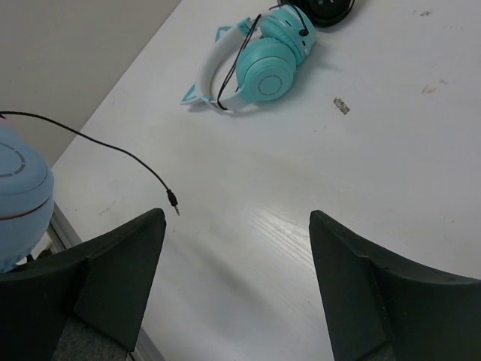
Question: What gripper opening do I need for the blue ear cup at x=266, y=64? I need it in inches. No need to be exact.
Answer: I'd estimate 3 inches.

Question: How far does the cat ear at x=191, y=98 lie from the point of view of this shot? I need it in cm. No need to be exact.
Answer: The cat ear at x=191, y=98 sits about 50 centimeters away.

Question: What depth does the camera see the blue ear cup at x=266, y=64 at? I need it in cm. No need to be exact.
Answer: Estimated at 38 centimeters.

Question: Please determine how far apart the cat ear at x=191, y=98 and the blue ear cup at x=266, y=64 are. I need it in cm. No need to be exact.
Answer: Roughly 17 centimeters in a straight line.

